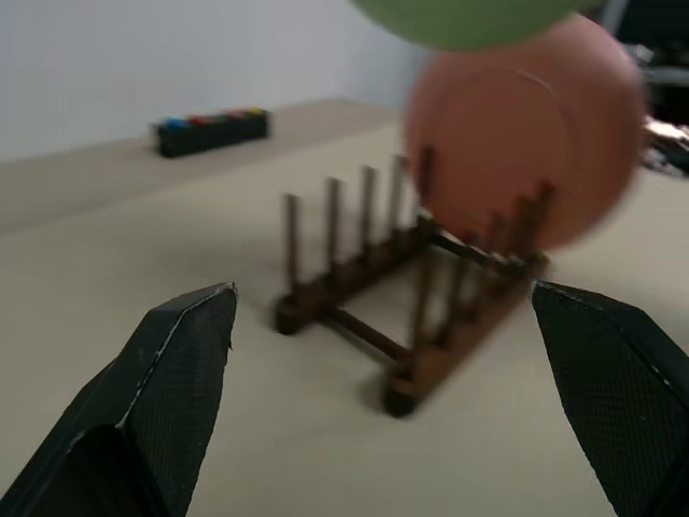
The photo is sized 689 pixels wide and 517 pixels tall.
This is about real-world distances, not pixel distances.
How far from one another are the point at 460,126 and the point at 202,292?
294mm

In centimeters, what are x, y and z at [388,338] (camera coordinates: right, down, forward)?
(2.7, 5.0, 27.0)

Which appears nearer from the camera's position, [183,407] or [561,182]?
[183,407]

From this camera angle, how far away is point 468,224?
1.184 ft

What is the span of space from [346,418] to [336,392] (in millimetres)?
19

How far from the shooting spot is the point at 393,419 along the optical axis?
23.0 centimetres

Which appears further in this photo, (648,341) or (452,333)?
(452,333)

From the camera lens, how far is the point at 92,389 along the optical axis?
2.41 inches

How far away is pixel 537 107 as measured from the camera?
28.9cm

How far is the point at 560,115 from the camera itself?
0.924 feet

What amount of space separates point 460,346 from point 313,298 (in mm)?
102

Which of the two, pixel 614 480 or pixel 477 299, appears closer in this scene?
pixel 614 480

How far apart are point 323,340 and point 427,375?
0.237 feet

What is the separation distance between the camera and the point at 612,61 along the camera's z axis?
10.35 inches

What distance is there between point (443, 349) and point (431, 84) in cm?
20.8

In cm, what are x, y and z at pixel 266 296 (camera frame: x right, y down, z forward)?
(-5.8, 2.7, 31.2)

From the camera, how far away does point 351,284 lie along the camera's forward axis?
323 mm

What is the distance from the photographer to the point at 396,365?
0.241 meters

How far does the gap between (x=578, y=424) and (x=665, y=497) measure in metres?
0.022

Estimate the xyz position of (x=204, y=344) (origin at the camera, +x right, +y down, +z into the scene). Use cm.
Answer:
(-2.7, 1.6, 8.1)

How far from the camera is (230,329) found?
0.098 meters
